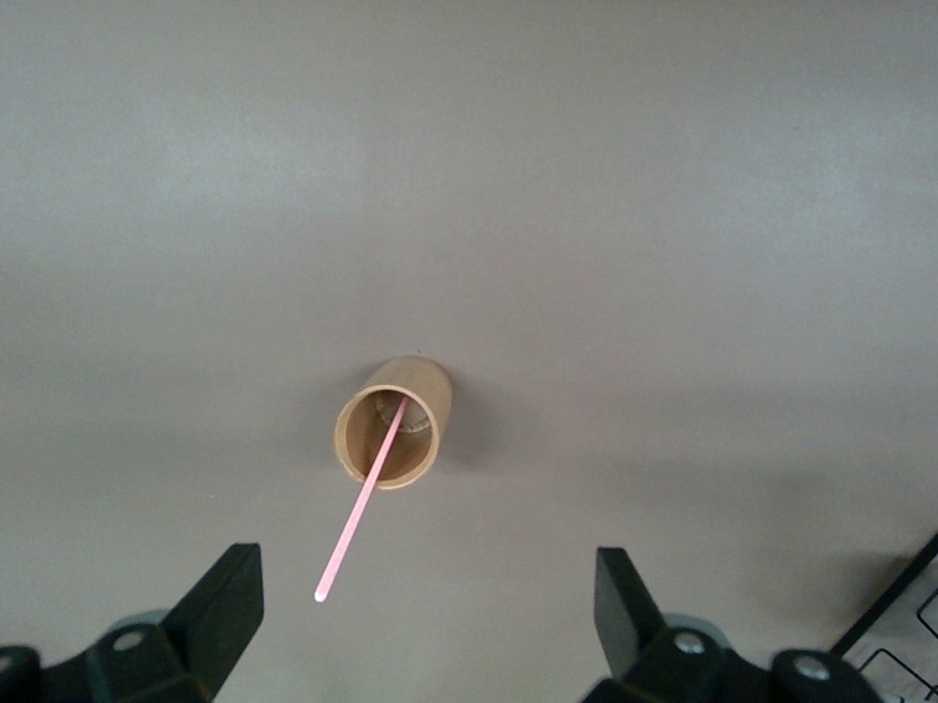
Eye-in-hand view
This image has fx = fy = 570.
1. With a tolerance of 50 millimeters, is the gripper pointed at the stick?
no
